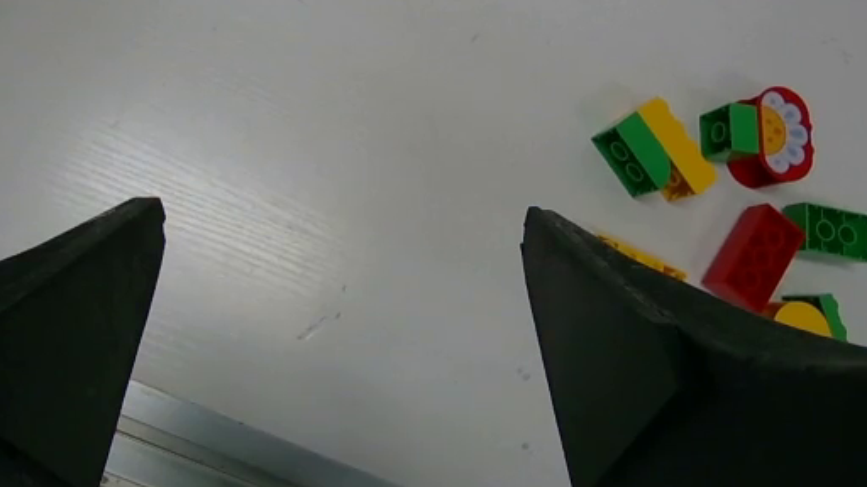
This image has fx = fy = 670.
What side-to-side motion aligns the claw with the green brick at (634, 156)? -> My estimate is 17.2cm to the right.
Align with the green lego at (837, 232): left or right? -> Hmm, right.
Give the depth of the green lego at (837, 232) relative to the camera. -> It's 42.2cm away.
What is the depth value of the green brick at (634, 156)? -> Estimated at 41.4cm.
